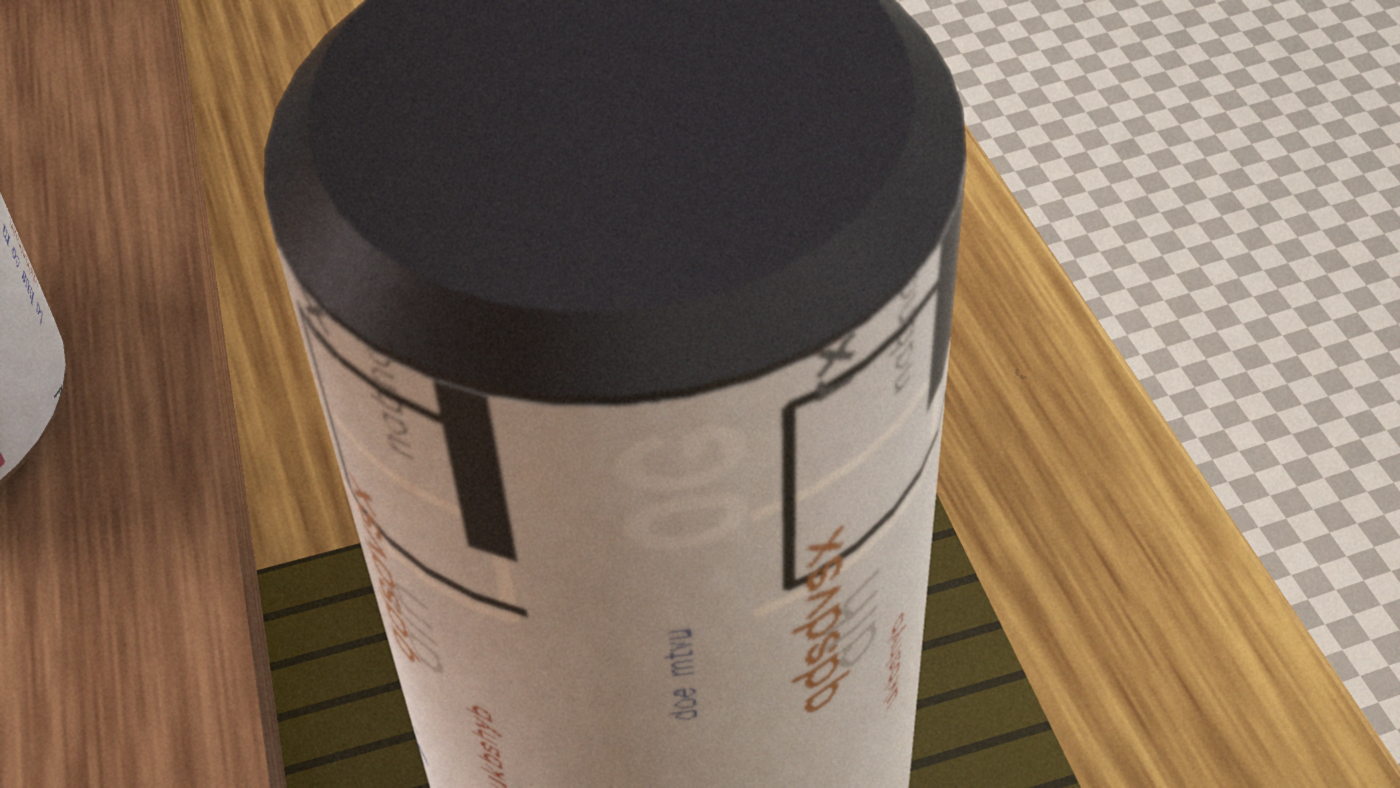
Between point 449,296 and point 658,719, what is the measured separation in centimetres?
4.7

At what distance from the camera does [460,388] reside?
0.437ft

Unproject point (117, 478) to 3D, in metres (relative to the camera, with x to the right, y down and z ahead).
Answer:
(-0.082, 0.012, 0.274)

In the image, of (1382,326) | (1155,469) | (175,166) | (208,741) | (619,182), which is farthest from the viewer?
(1382,326)

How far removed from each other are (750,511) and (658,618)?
0.014 meters

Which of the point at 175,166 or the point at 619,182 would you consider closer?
the point at 619,182

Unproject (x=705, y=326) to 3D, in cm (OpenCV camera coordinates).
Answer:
(0.0, -0.5, 13.1)

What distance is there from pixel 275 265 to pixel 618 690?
7.14 inches

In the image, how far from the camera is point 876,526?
157 millimetres

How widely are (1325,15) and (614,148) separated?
1446 mm

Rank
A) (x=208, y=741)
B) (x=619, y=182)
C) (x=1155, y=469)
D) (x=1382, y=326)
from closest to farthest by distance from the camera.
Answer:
(x=619, y=182), (x=208, y=741), (x=1155, y=469), (x=1382, y=326)

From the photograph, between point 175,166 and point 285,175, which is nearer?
point 285,175

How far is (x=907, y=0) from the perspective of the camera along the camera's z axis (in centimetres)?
150.8

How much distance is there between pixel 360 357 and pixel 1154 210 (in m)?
1.265

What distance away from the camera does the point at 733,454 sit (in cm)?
13.8

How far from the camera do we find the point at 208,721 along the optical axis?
248 mm

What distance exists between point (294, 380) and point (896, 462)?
173mm

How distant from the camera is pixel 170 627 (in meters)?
0.258

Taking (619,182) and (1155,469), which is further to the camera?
(1155,469)

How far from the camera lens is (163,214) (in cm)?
30.8

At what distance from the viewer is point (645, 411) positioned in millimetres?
132

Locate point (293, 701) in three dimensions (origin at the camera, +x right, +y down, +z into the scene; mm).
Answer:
(-56, 42, 268)

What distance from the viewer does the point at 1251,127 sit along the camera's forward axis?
1.401 meters
